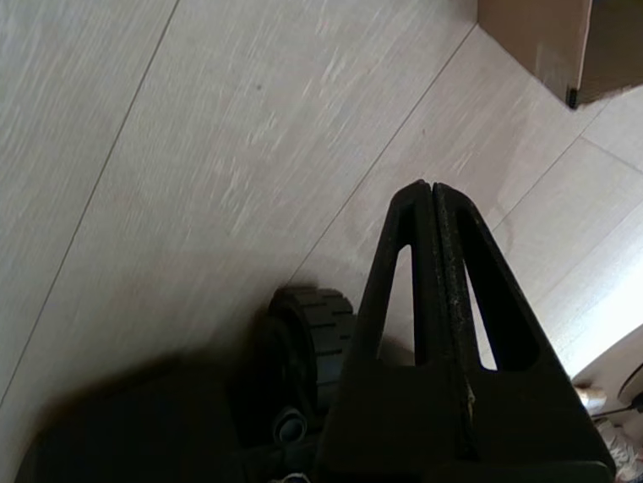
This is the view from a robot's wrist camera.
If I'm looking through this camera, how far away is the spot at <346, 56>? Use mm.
~384mm

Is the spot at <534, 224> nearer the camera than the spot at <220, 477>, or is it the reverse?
the spot at <220, 477>

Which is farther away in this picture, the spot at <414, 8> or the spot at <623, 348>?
the spot at <623, 348>

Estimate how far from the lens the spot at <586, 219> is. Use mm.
~613mm

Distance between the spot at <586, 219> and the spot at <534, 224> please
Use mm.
~77mm

